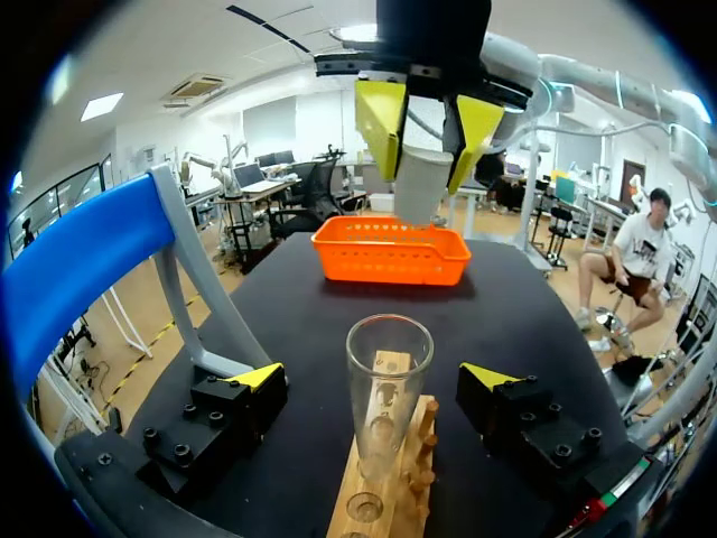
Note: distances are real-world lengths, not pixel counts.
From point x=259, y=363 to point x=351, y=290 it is 238 millimetres.
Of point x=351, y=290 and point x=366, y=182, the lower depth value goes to point x=351, y=290.
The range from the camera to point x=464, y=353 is 301 millimetres.
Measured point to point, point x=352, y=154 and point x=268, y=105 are 2552 millimetres apart.
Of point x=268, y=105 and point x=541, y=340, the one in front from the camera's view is point x=541, y=340.
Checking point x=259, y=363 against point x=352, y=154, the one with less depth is point x=259, y=363.
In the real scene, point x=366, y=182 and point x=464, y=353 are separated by 3649 millimetres, point to point.
